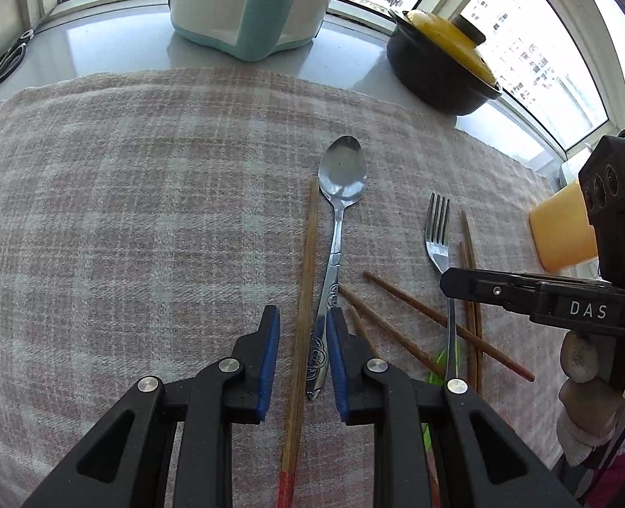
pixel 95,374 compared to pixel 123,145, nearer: pixel 95,374
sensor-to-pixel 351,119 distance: 20 cm
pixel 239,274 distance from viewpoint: 13 cm
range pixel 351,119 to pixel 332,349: 18 cm
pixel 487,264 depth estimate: 21 cm
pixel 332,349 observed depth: 9 cm
